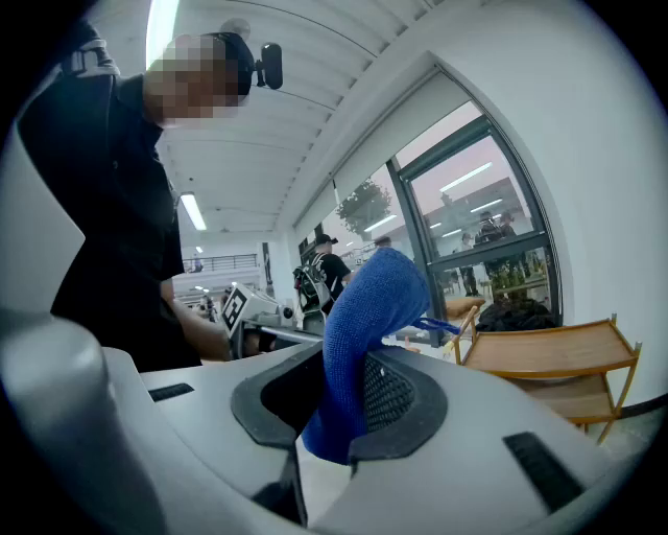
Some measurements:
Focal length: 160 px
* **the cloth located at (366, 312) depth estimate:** 9.1 cm.
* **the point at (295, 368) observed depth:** 6.9 cm.
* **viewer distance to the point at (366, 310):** 9.1 cm.
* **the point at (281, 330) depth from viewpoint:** 18.8 cm.
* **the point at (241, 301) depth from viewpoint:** 20.8 cm.
